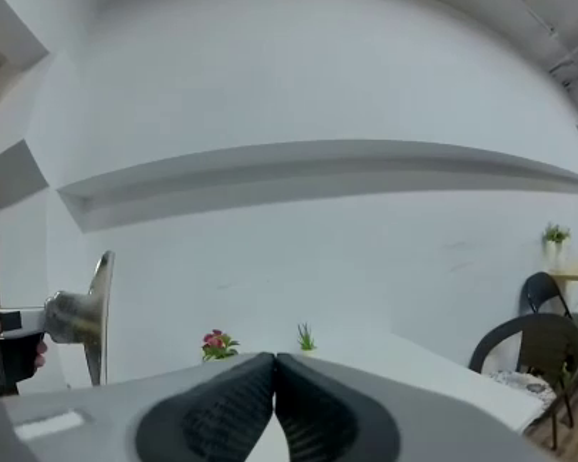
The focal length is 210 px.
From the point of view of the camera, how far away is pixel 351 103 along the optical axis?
0.74 metres

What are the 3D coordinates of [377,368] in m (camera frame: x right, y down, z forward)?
(0.259, 0.390, 0.528)

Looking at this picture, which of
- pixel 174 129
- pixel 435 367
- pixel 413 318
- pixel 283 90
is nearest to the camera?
pixel 435 367

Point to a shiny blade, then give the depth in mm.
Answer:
(99, 315), 187 mm

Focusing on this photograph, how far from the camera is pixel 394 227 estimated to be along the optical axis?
85.0 centimetres

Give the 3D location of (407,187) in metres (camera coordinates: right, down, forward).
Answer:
(0.522, -0.196, 0.889)

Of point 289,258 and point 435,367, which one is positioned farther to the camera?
point 289,258

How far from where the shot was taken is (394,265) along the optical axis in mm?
824

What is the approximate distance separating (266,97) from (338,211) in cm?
49.9

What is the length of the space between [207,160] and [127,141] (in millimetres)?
304

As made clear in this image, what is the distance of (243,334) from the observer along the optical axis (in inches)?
28.18

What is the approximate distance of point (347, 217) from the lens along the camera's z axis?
831 mm

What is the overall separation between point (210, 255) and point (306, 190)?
43.7 centimetres

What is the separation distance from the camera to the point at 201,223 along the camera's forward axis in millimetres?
762

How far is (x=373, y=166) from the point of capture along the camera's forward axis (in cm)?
88.4

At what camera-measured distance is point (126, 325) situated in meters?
0.66

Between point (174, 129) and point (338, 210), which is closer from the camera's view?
point (174, 129)

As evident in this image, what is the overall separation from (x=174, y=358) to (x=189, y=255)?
0.40m
